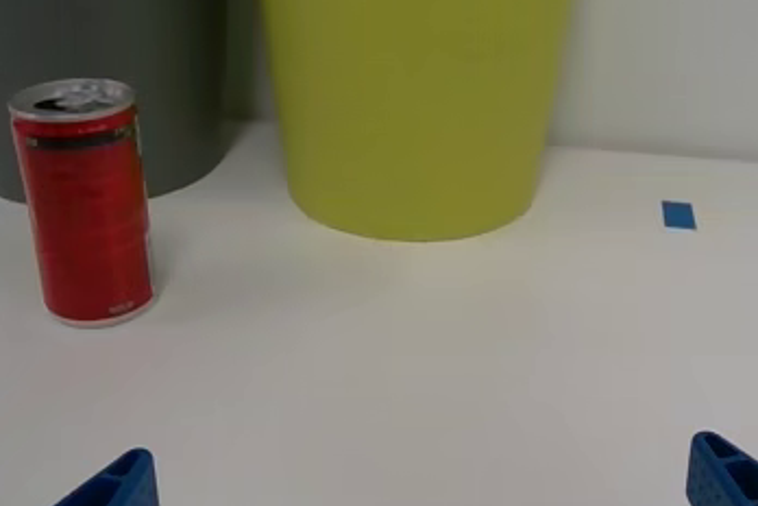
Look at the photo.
> I'm curious how wide the red can is. I need it in m.
0.05
> How far into the scene is the red can, counting from the camera? I need it in m.
0.36
> How long is the red can in actual size? I need it in m.
0.11
